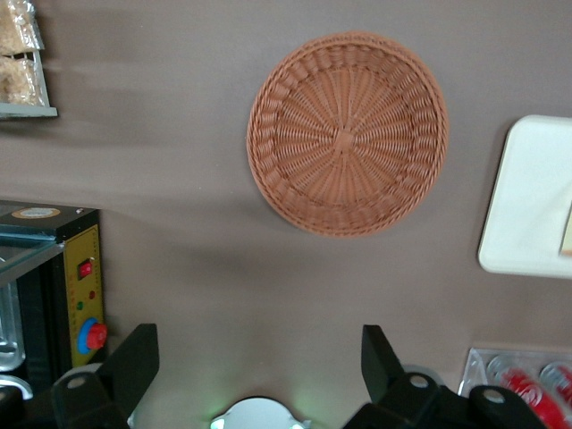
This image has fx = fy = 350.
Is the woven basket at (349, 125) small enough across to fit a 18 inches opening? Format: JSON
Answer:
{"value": true}
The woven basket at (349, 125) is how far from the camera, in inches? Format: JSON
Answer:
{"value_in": 21.3}
